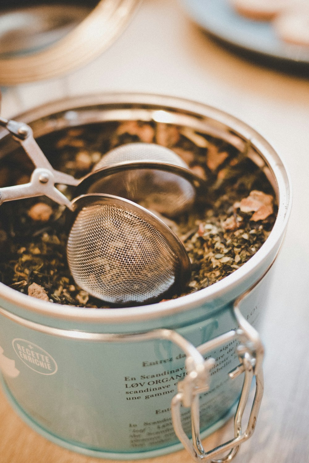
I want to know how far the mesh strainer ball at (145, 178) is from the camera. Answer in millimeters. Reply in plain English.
Along the camera's viewing axis, the mesh strainer ball at (145, 178) is 237mm out.

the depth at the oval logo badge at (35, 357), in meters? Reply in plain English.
The oval logo badge at (35, 357) has a depth from the camera of 0.194m.

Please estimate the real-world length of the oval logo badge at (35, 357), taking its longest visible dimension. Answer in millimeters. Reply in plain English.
In the real world, the longest dimension of the oval logo badge at (35, 357) is about 18mm.

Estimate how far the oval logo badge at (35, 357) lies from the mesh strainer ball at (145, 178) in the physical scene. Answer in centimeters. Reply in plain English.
The vector from the mesh strainer ball at (145, 178) to the oval logo badge at (35, 357) has a length of 8.5cm.

